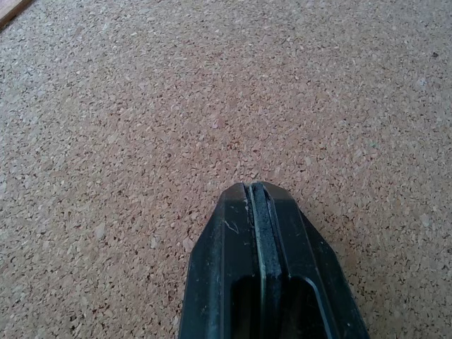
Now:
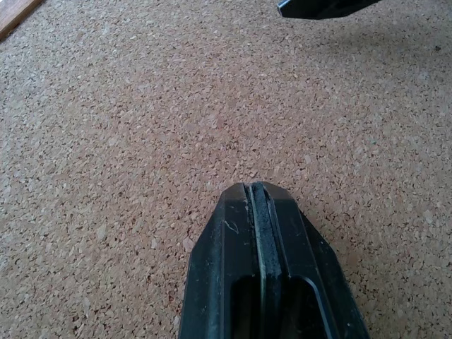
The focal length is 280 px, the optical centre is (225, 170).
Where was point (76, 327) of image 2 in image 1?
[74, 327]
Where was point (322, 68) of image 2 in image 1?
[322, 70]
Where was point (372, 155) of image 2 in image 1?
[371, 159]
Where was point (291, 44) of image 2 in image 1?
[292, 45]
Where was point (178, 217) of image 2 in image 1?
[178, 217]
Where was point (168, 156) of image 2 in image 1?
[168, 155]
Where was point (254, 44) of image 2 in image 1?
[256, 44]
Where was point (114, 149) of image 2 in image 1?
[114, 147]
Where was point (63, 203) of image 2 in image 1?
[60, 201]
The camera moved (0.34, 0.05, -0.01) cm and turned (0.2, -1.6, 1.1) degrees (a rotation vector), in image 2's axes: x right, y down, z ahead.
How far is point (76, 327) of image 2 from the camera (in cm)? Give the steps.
Same point in image 1: (74, 327)
Lens distortion: small
Without the rotation = (74, 327) rotated by (-0.2, 1.6, -1.1) degrees = (87, 329)
Shift in x = 87 - 76 = 11 px
Pixels from centre = 87 - 225 = -138 px
Depth = (focal length · move right - pixels from centre · move ahead) / shift = (280 · 0.34 - (-138) · (-0.01)) / 11 = (95.2 - 1.38) / 11 = 93.82 / 11 = 8.5 cm
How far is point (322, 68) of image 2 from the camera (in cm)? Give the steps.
Same point in image 1: (322, 70)
Lens distortion: small
Without the rotation = (322, 70) rotated by (-0.2, 1.6, -1.1) degrees = (329, 68)
Shift in x = 329 - 322 = 7 px, too small to triangulate
Depth ≈ 13.0 cm
